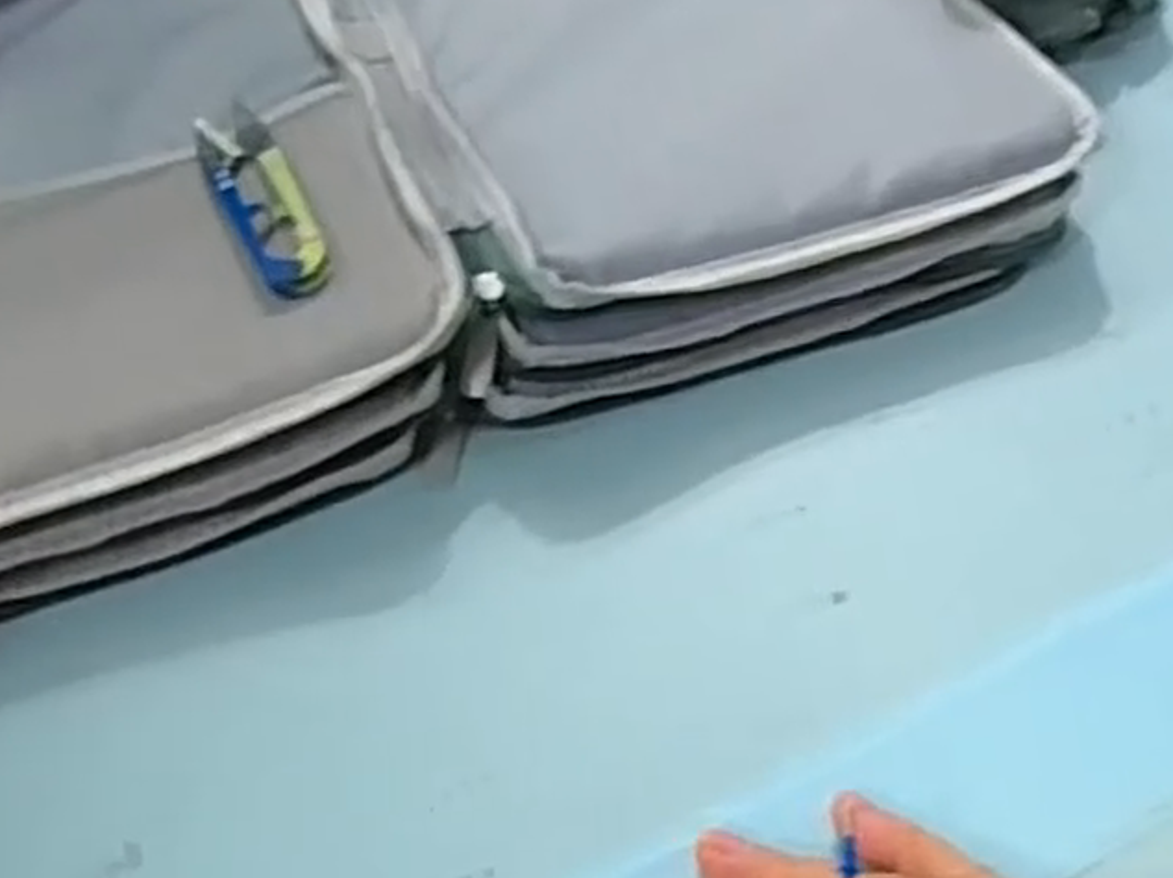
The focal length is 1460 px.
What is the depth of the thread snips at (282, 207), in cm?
53.2
